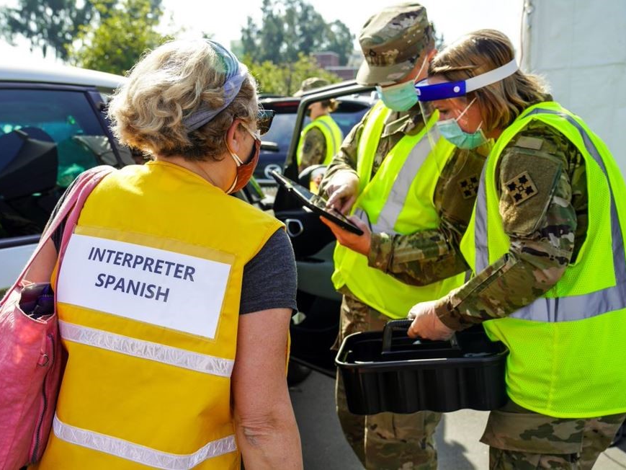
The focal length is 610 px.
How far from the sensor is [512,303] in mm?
1676

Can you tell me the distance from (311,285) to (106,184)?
191cm

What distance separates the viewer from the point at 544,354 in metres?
1.71

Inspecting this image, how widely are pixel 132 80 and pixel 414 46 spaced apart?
4.39 ft

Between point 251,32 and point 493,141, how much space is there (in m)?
80.8

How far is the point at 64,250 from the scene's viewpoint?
132 centimetres

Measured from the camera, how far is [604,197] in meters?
1.64

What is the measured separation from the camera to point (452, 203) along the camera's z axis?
2145 mm

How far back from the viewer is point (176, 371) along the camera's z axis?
3.93 ft

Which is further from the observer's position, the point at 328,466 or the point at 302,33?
the point at 302,33

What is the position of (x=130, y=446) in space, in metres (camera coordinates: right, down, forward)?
(-0.36, 0.42, 1.22)

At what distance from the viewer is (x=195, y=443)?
4.01 feet

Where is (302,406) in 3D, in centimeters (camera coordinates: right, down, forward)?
(-7, 107, 382)

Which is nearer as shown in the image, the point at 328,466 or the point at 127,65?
the point at 328,466

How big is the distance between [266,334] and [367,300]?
48.3 inches

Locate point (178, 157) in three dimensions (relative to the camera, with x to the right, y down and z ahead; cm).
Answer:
(-29, -17, 133)

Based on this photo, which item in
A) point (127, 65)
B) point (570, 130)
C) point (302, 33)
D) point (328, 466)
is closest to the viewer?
point (570, 130)

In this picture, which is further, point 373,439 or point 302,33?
point 302,33

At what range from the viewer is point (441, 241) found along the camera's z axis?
219cm

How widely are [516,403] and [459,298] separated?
36 centimetres

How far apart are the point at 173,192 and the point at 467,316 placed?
94 cm

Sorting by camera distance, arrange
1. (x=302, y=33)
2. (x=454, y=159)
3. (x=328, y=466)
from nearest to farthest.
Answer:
(x=454, y=159), (x=328, y=466), (x=302, y=33)

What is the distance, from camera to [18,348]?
1.21m
